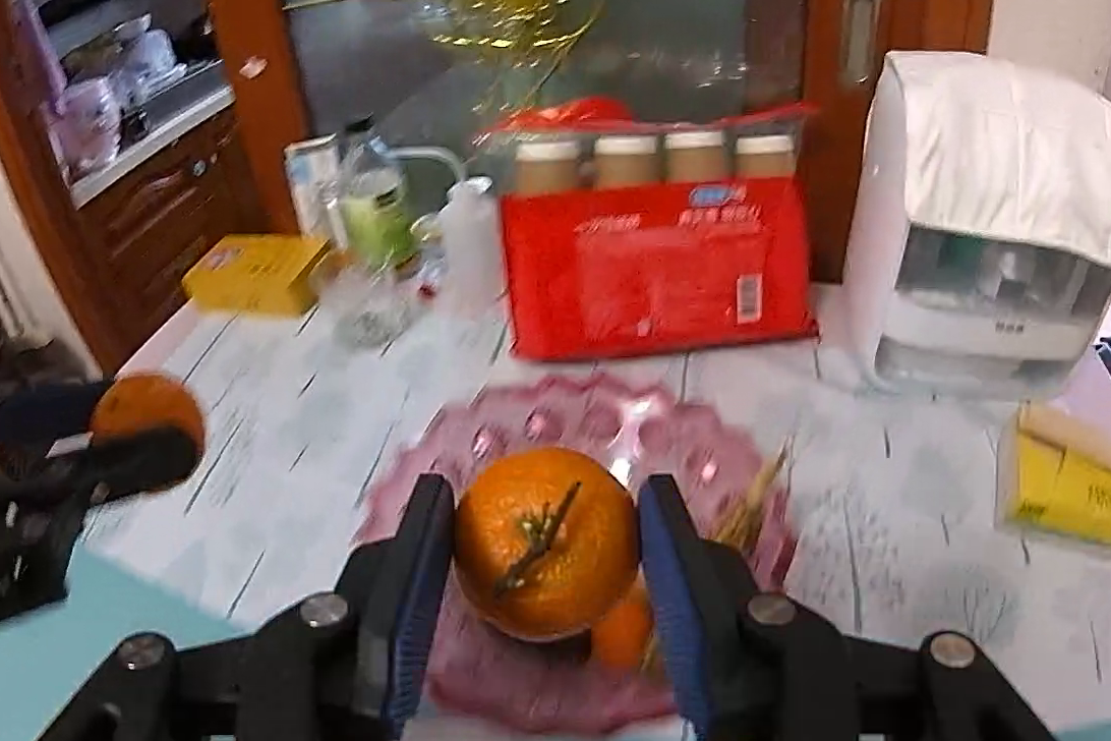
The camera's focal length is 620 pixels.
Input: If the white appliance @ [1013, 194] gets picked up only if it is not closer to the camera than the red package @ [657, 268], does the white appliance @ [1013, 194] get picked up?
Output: No.
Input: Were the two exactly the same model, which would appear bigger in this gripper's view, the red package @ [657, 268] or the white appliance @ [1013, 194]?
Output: The white appliance.
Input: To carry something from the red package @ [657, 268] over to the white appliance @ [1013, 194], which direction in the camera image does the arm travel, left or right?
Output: Right.
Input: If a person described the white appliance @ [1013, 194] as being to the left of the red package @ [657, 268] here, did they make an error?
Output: Yes.
